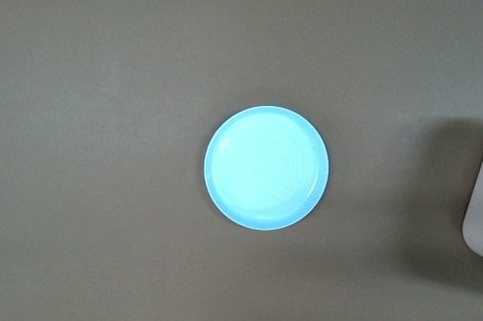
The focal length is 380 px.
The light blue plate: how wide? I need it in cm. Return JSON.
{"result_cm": 19}
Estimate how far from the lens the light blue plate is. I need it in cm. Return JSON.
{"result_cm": 58}
